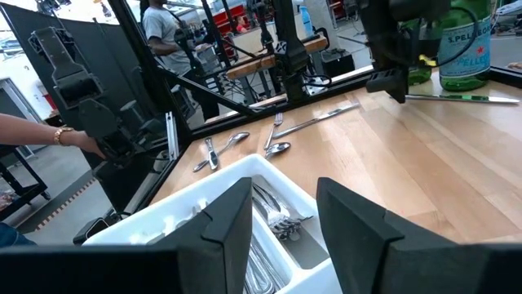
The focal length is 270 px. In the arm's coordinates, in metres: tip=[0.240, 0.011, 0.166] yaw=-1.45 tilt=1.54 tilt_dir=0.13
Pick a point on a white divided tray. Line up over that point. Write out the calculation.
White divided tray: at (303, 256)
Going straight down, the gripper lands: below the picture
Gap right in the picture ≈ -0.018 m
Gap up in the picture ≈ 0.132 m
Picture right, in the arm's axes = (cos(yaw), sin(yaw)) = (cos(-1.45), sin(-1.45)) = (0.121, -0.993)
Picture up, in the arm's axes = (-sin(yaw), cos(yaw)) = (0.993, 0.121)
Move = gap right × picture right + gap up × picture up = -0.018 × (0.121, -0.993) + 0.132 × (0.993, 0.121) = (0.129, 0.034) m
New position = tip + move = (0.240, 0.011) + (0.129, 0.034) = (0.369, 0.045) m
Distance to move = √(0.129² + 0.034²) = 0.133 m
Already lined up (within 0.02 m)? 0.133 ≥ 0.02, so no
